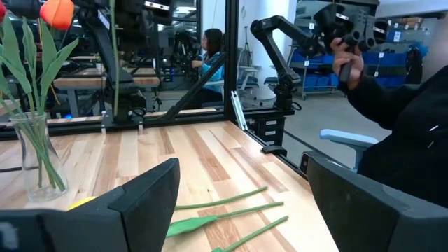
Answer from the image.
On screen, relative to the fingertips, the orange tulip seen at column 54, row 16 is higher.
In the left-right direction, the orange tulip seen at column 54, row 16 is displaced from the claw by 25 centimetres left.
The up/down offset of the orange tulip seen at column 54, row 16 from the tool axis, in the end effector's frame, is 10 centimetres up.
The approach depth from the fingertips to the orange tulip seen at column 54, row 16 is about 25 centimetres.
